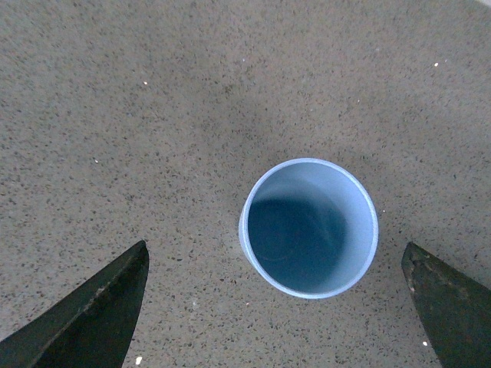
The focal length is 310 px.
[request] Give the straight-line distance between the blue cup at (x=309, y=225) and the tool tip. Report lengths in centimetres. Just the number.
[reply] 15.7
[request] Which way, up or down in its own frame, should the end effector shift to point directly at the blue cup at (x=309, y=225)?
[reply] down
